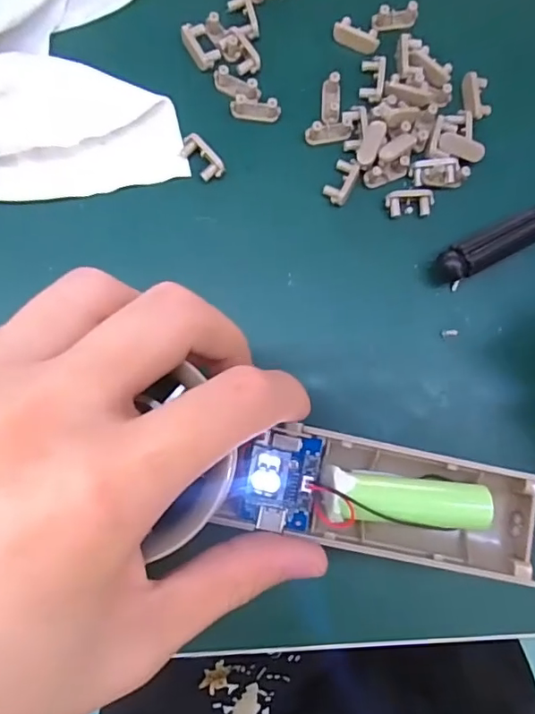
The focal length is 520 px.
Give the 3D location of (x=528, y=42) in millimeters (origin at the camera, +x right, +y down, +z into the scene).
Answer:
(112, -135, 224)

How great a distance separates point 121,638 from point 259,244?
0.14m

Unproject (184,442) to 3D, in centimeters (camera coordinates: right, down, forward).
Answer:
(-1.9, 1.9, 11.9)

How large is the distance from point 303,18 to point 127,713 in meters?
0.35

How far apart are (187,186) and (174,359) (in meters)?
0.10

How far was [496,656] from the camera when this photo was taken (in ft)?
1.08

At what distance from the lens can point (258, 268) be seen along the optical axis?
7.96 inches

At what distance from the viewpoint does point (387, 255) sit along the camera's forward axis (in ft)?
0.69

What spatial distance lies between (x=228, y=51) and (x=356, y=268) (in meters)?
0.10

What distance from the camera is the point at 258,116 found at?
20.9 cm

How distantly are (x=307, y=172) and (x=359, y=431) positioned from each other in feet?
0.34

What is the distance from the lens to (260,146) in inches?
8.22

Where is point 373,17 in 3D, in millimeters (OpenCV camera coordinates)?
(44, -140, 216)

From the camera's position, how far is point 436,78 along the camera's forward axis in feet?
0.70

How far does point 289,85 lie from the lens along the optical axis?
213 mm

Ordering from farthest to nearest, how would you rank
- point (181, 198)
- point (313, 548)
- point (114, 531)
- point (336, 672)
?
1. point (336, 672)
2. point (181, 198)
3. point (313, 548)
4. point (114, 531)

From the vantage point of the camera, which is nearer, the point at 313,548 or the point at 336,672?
the point at 313,548

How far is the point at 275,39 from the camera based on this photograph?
215 mm

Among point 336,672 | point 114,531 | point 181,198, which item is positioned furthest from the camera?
point 336,672

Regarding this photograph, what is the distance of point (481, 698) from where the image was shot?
1.023 ft

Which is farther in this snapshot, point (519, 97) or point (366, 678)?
point (366, 678)

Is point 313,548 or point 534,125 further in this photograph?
point 534,125

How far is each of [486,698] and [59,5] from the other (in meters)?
0.42
